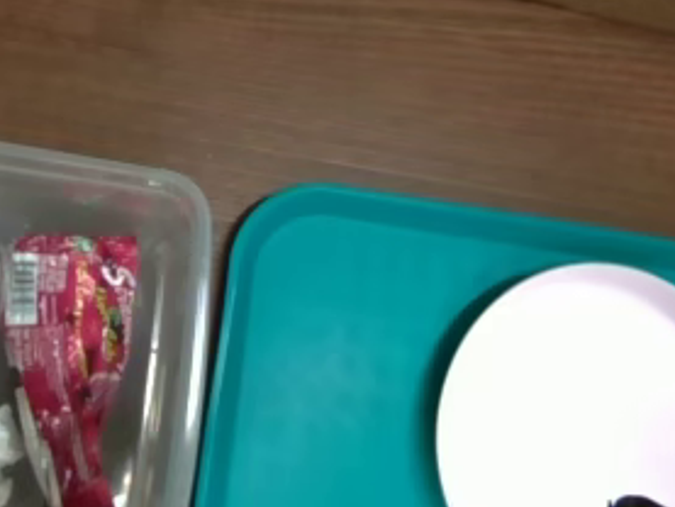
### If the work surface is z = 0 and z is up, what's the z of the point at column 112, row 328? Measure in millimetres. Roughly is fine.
22 mm.

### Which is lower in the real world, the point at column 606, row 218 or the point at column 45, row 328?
The point at column 606, row 218.

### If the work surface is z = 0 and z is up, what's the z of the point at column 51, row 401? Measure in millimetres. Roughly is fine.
34 mm.

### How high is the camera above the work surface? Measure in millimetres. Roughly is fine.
412 mm.

